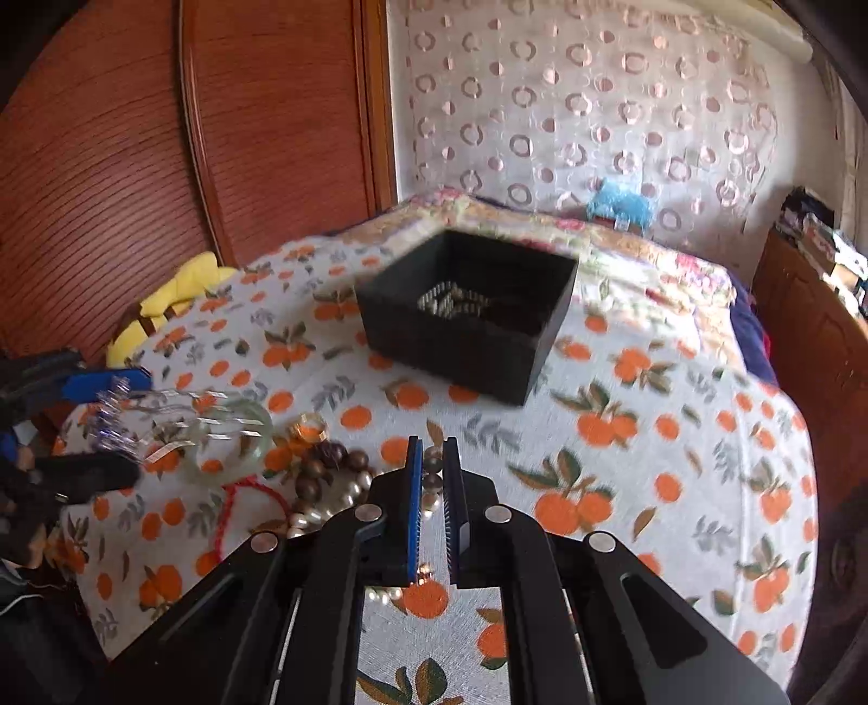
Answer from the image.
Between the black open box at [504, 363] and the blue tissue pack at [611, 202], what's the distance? 1.897 metres
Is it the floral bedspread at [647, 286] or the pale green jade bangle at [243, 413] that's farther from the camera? The floral bedspread
